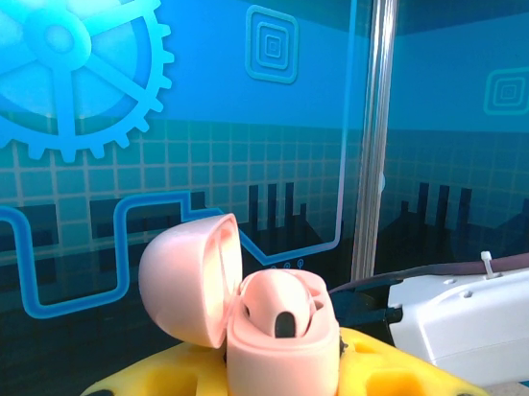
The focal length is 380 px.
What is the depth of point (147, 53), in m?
0.512
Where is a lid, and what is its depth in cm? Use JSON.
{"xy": [192, 264], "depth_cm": 6.1}
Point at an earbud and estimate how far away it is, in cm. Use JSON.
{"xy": [276, 299], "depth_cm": 6.1}
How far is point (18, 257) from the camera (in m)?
0.455
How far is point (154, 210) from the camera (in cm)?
55.8
